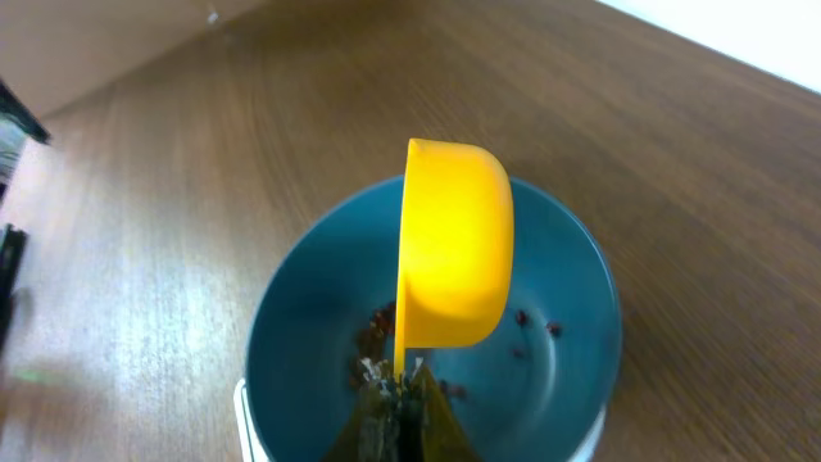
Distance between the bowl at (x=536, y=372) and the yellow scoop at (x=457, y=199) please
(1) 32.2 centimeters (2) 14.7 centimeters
(2)
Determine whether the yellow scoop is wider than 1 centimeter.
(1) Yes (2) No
(1)
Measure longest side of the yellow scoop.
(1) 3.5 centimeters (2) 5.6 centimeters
(2)
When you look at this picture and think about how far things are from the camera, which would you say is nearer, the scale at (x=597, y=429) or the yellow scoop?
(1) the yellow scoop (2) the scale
(1)
